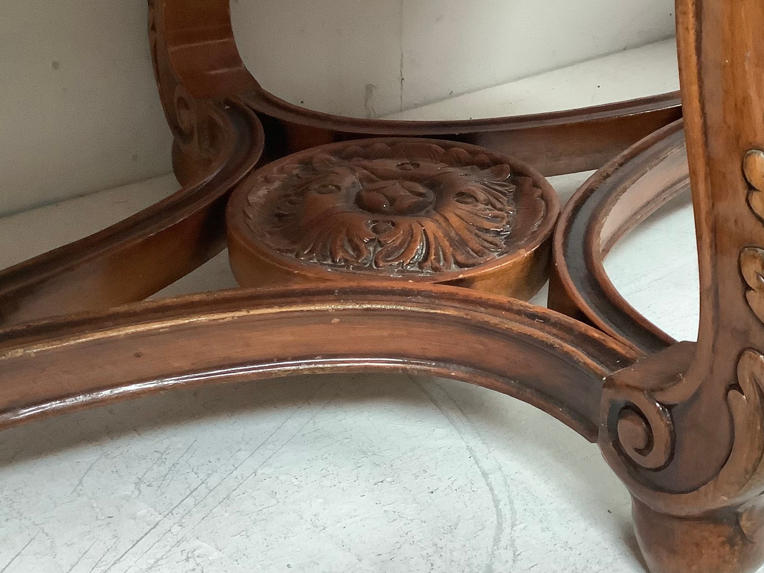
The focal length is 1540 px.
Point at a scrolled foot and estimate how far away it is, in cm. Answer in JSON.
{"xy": [704, 546], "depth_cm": 78.8}
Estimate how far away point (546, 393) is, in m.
0.85
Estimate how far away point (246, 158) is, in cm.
105.6
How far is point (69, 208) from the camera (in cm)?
120.6
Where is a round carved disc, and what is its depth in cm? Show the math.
Pixel: (395, 215)
Opposite edges: (227, 215), (554, 218)
Size in pixels = sqrt((554 - 227)**2 + (218 - 215)**2) = 327 px
Physical size ~ 21.1 cm
Depth = focal length * physical size / size in pixels = 1540 * 21.1 / 327 = 99.4 cm
